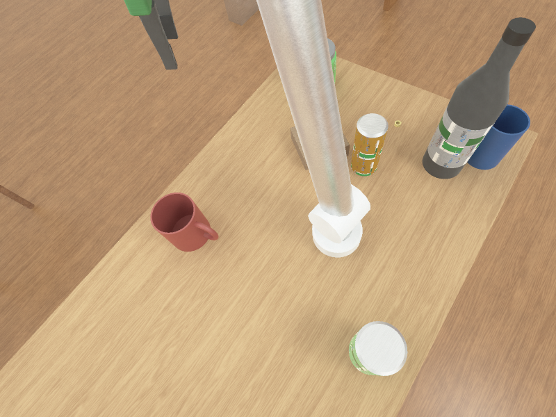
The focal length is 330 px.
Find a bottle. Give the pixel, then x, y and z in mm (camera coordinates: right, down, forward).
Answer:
(476, 105), at (292, -152, 492)

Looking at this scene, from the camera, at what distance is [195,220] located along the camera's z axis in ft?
1.94

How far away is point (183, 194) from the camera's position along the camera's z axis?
0.60 meters

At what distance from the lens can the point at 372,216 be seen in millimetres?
644

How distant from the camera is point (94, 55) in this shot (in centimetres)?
208.2

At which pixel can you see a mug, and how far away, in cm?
(500, 140), 58.1 cm

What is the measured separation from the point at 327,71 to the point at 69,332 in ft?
2.07

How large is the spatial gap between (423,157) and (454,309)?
0.79 metres

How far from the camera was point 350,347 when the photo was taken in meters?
0.51

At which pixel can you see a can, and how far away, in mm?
(378, 349), 433 mm

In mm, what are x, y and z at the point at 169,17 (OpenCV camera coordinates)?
(-173, -303, 532)

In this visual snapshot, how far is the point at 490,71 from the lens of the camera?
46.0cm

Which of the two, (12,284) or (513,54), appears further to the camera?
(12,284)

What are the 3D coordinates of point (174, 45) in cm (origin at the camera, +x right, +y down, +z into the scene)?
(-63.2, -99.2, 203.6)

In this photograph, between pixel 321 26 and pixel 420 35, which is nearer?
pixel 321 26

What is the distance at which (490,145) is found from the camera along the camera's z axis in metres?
0.60

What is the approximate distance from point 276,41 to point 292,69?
28 millimetres

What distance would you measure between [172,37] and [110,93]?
160.0cm

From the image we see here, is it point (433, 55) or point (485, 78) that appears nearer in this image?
point (485, 78)

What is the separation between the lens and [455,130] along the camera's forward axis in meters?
0.55
